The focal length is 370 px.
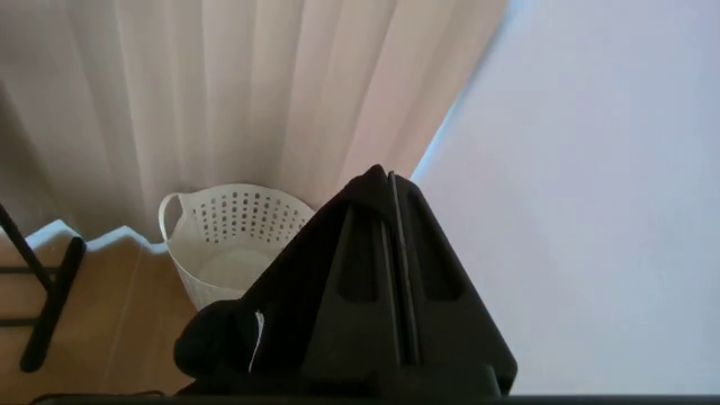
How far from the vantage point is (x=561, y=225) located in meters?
0.579

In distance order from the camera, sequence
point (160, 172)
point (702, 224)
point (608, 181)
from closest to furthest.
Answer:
point (702, 224) → point (608, 181) → point (160, 172)

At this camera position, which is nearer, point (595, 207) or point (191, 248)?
point (595, 207)

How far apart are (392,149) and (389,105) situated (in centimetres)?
14.2

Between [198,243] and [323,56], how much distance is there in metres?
0.722

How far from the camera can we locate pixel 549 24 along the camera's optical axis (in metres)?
0.628

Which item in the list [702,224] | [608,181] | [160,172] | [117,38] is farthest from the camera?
[160,172]

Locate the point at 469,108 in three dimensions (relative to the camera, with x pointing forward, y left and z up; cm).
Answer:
(85.1, -24.9, 22.3)

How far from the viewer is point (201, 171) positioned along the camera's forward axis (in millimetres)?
1042

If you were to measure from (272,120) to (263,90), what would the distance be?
91 millimetres

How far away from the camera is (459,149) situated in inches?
34.94

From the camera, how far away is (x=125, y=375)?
99.4 cm

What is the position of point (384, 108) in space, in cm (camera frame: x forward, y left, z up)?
(91.3, -5.4, 23.9)

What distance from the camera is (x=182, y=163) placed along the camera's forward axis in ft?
3.384

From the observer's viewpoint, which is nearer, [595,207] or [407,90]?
[595,207]

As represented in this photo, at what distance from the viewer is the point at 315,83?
85.7 cm

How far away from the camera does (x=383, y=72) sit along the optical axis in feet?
2.743

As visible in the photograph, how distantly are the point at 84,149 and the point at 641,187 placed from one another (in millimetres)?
1234

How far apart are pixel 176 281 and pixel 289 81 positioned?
78.4cm

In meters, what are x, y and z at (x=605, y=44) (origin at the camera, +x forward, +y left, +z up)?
(0.526, -0.350, 0.231)

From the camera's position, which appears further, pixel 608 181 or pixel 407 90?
pixel 407 90

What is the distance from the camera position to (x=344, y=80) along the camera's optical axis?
0.850 metres

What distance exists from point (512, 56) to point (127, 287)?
1.253m
